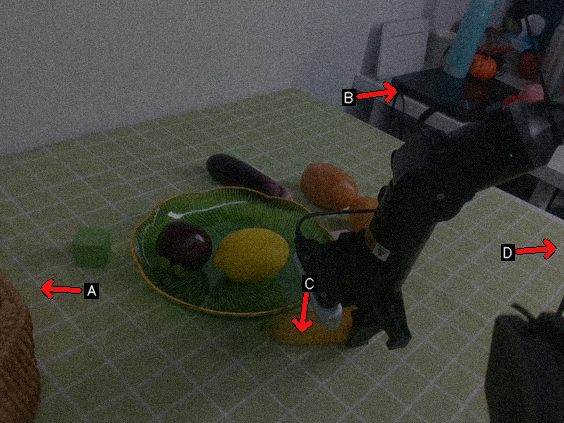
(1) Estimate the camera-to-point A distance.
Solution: around 61.8 cm
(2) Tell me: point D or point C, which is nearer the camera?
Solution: point C
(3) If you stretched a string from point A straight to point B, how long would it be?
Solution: around 96.2 cm
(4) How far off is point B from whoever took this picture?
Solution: around 131.1 cm
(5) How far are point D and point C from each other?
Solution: around 52.4 cm
